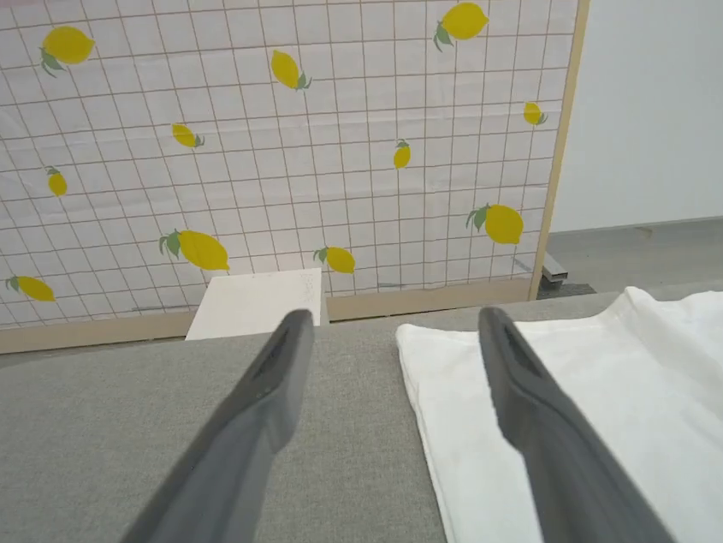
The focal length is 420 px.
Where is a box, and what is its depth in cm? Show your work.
Pixel: (256, 303)
Opposite edges: (198, 309), (323, 294)
Size in pixels = √((323 - 198)² + (309 - 294)²) = 126 px
Physical size ≈ 22.9 cm
Distance from the camera = focal length × physical size / size in pixels = 420 × 22.9 / 126 = 76.3 cm
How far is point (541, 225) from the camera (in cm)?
85.4
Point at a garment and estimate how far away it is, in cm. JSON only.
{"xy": [688, 428], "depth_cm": 23.8}
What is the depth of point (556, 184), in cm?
81.2
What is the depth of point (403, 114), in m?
0.710
